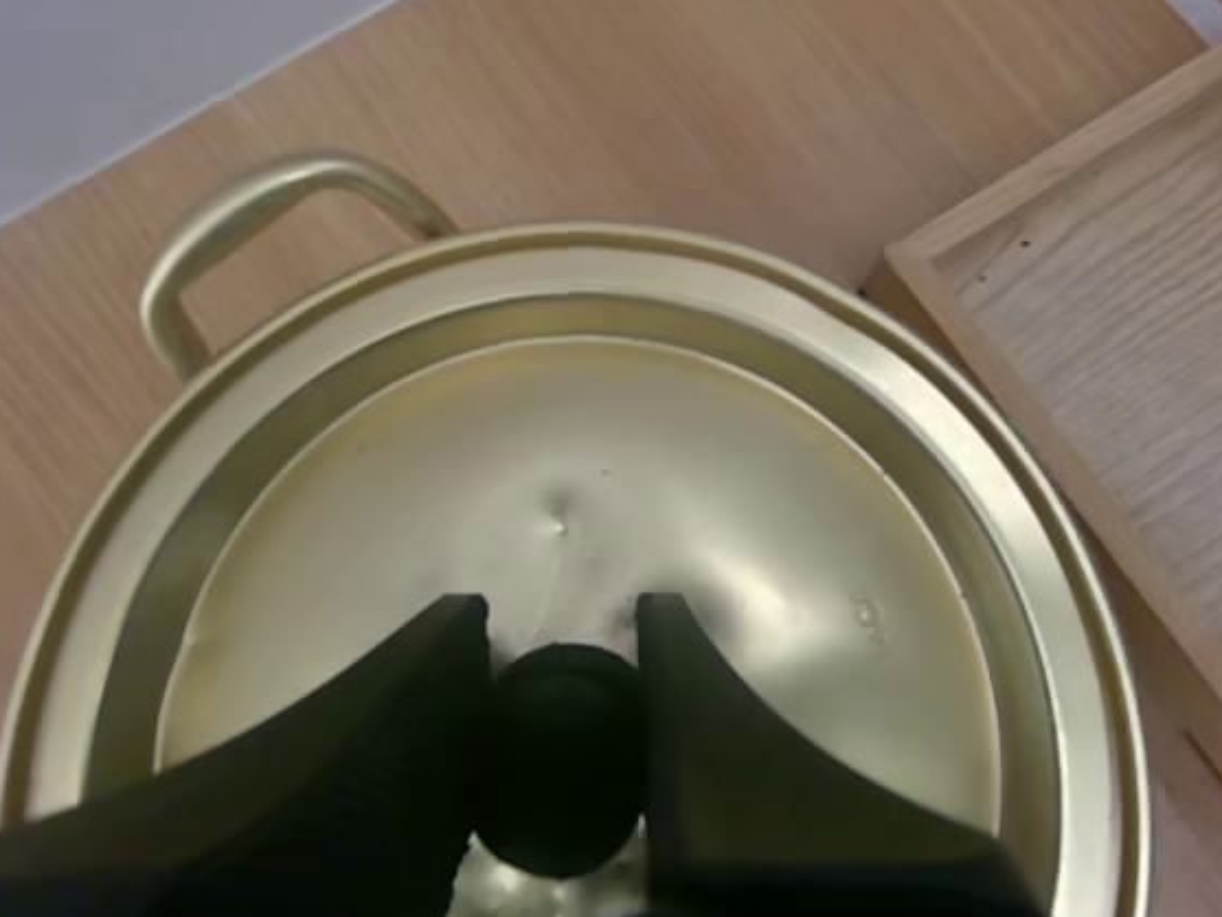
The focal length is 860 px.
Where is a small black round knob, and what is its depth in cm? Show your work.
Position in the image: (562, 757)
Edges: (550, 876), (579, 643)
Size in the image = sqrt((579 - 550)**2 + (876 - 643)**2) = 235 px
Physical size ~ 2.9 cm
Depth = focal length * physical size / size in the image = 860 * 2.9 / 235 = 10.6 cm
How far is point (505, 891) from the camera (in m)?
0.119
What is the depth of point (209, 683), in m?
0.138
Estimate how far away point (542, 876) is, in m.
0.108
